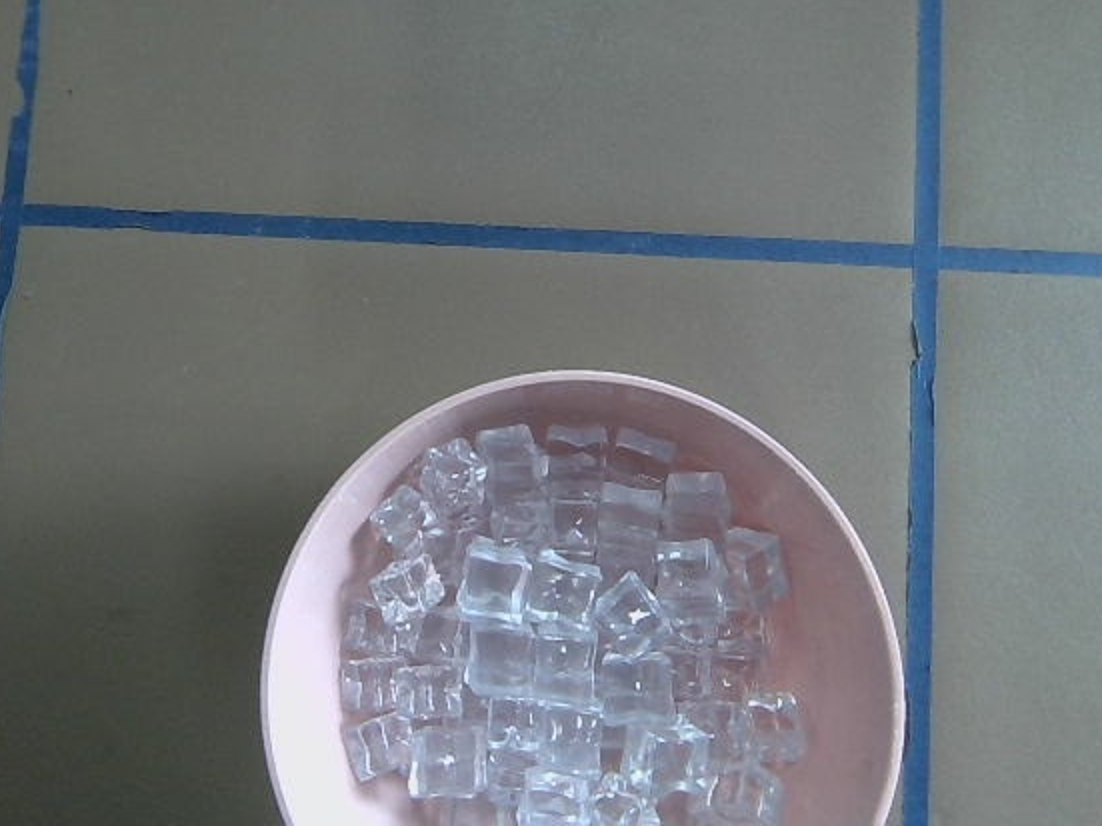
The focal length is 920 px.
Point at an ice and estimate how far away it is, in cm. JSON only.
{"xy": [451, 755], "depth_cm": 33.6}
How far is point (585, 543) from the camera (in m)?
0.343
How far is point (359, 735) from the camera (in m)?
0.339
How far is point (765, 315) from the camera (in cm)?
39.8
